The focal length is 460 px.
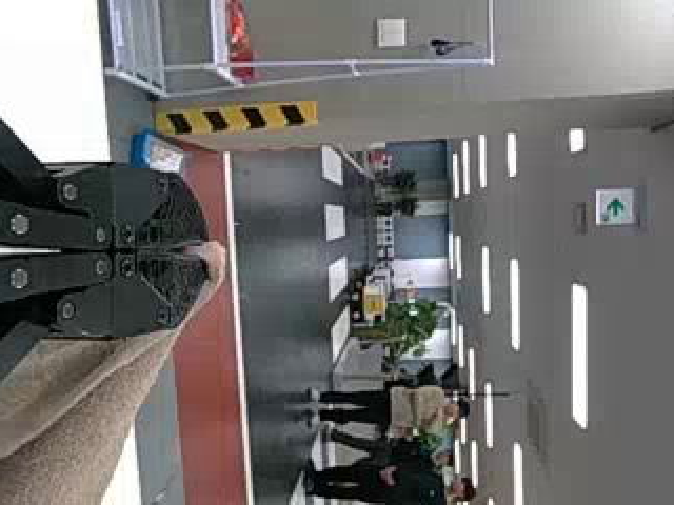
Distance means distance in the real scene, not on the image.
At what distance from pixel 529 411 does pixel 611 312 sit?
2.842 metres

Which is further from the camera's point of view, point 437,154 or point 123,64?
point 437,154

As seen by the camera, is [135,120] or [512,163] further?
[512,163]

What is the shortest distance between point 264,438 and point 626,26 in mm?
3604

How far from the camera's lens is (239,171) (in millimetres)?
3425

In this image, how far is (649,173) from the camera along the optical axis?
268.4 centimetres

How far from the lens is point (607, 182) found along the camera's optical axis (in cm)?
327.7

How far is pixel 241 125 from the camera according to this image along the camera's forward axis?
222.2 centimetres

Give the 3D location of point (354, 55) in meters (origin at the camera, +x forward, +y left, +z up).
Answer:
(2.075, -0.084, 0.901)

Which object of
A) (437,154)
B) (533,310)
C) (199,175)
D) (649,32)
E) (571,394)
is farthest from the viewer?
(437,154)

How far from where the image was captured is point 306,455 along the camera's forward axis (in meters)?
5.147

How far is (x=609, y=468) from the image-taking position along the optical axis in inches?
135.32

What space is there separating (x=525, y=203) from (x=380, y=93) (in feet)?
13.733

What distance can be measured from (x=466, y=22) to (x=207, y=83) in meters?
1.215

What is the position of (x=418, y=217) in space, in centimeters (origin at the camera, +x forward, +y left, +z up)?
(1002.9, -180.6, 76.9)

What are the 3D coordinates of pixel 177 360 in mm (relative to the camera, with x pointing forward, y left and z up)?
(2441, 832, -571)

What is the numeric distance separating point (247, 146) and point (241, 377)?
1.623 metres

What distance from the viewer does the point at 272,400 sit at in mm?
4025

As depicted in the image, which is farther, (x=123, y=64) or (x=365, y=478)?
(x=365, y=478)

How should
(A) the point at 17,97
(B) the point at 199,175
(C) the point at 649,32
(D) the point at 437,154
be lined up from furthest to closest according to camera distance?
(D) the point at 437,154 → (B) the point at 199,175 → (C) the point at 649,32 → (A) the point at 17,97

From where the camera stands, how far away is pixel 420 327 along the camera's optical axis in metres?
9.046

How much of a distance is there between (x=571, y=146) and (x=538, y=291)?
199.3 cm

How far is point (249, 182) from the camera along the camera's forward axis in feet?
12.013
